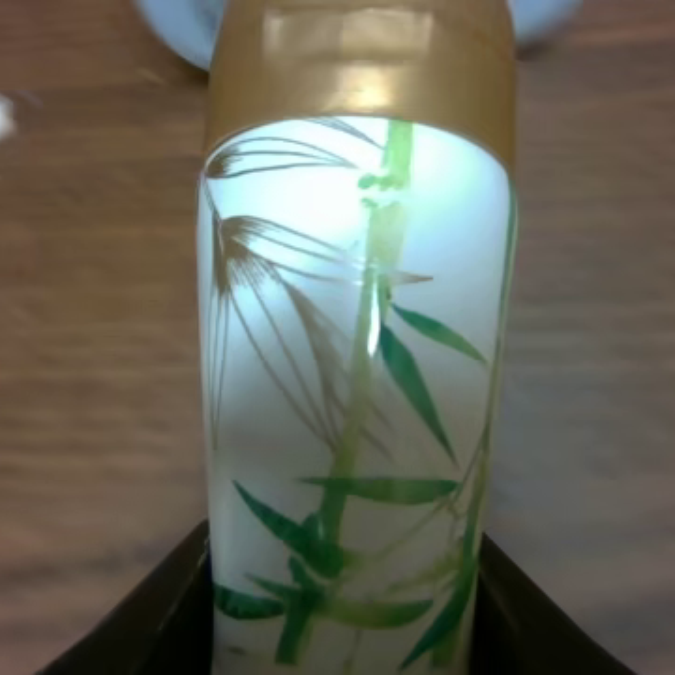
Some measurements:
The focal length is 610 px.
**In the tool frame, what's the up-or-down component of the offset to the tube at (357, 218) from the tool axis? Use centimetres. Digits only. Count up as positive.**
5.5

